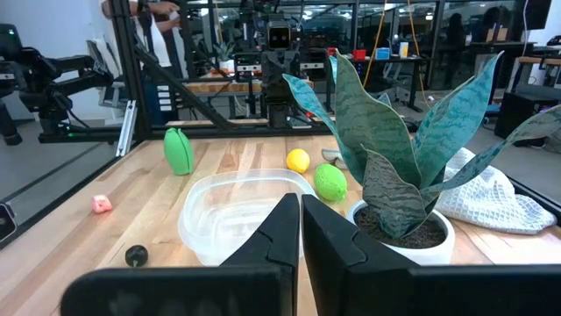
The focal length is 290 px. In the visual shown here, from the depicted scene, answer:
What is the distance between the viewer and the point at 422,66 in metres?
3.746

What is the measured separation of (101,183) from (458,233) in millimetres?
588

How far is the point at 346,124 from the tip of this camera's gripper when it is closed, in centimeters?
10.7

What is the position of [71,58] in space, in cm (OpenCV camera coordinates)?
(-53.7, -25.7, 73.0)

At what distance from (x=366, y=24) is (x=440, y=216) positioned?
3.990 metres

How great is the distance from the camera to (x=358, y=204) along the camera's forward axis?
0.301m

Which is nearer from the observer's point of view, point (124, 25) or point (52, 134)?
point (124, 25)

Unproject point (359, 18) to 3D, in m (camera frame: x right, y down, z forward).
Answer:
(1.043, -1.802, 3.686)

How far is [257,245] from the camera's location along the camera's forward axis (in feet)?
0.217

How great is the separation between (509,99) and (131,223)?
11.601 ft

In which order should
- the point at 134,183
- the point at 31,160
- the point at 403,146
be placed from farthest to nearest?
the point at 31,160
the point at 134,183
the point at 403,146

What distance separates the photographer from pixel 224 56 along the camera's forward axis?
2279mm

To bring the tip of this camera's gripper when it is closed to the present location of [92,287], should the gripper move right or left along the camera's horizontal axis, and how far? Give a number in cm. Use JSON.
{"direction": "left", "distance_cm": 3.3}

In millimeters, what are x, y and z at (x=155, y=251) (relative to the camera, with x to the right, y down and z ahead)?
(-153, 115, 352)

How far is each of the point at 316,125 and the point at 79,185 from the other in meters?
0.535

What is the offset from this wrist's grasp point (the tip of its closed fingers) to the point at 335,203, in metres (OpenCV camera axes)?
(0.076, 0.051, 0.333)

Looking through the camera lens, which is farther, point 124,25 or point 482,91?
point 124,25

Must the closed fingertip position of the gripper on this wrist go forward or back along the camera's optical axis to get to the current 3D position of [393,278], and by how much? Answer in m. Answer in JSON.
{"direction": "back", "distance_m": 0.065}

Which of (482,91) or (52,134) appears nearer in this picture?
(482,91)

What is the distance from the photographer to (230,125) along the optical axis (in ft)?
2.514

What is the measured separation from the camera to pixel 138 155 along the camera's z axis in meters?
0.654

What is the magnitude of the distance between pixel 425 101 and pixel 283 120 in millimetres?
3515

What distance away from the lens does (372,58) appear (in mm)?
3458

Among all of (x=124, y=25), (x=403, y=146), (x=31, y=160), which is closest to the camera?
(x=403, y=146)

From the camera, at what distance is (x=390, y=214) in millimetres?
240

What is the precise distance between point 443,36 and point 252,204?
4.158 metres

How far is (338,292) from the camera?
0.067 meters
